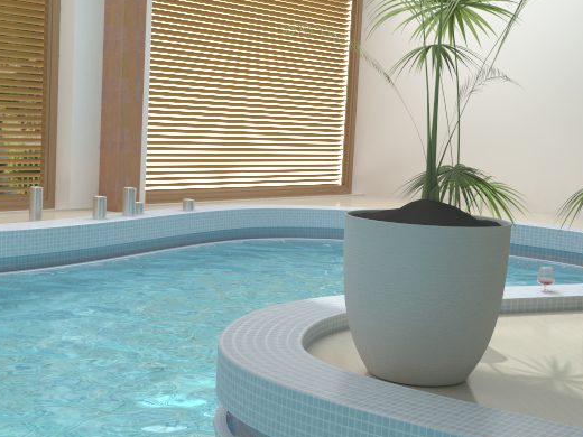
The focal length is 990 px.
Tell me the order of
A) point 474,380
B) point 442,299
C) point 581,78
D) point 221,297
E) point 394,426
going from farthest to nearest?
point 581,78
point 221,297
point 474,380
point 442,299
point 394,426

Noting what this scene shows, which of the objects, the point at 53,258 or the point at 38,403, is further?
the point at 53,258

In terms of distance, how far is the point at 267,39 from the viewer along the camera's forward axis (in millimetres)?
12731

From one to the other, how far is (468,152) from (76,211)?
555 cm

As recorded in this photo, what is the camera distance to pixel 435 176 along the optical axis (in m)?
4.01

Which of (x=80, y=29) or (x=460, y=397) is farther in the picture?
(x=80, y=29)

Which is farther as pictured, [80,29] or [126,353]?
[80,29]

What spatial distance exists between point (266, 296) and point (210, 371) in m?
2.21

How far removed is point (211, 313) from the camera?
21.0ft

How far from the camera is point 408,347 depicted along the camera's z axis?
380cm

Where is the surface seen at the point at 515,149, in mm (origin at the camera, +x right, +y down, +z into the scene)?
(2807, -866, 12680)

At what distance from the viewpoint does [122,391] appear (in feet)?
14.7

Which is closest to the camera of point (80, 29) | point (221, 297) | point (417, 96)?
point (221, 297)

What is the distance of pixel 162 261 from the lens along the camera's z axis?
8.51 metres

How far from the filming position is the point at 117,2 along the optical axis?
32.2 ft

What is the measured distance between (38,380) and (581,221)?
8.52 metres

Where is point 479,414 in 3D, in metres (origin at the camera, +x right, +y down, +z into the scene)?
(0.61, 0.64, 3.29)

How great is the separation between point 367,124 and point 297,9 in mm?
1904

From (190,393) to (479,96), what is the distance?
921cm

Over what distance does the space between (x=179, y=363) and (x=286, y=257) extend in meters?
4.22

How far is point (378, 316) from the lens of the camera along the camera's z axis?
382 cm

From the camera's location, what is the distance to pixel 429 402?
133 inches

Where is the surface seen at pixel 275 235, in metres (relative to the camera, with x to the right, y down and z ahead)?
(-0.18, 0.19, 10.66)
